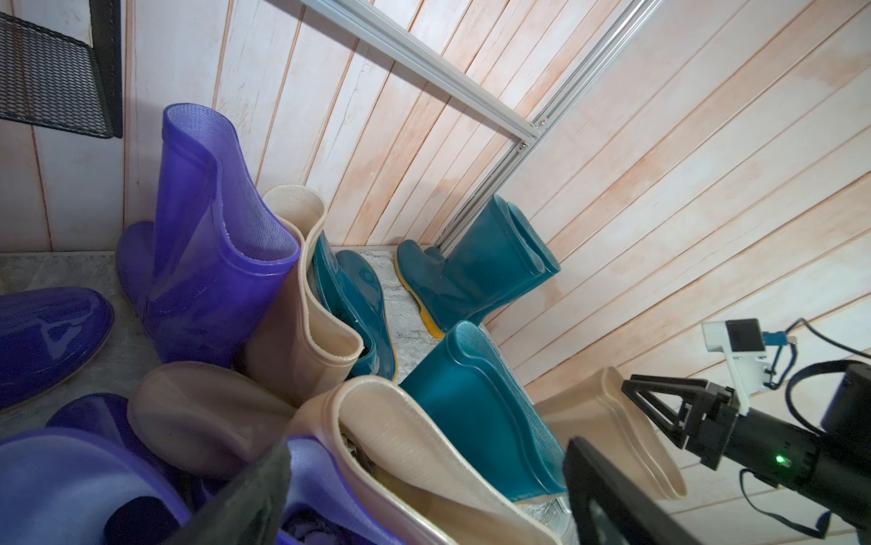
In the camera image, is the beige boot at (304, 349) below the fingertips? no
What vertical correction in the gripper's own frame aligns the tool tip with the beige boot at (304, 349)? down 4.7 cm
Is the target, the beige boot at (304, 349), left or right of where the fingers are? left
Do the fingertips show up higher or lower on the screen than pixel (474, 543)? higher
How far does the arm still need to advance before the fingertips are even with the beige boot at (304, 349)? 10.5 cm
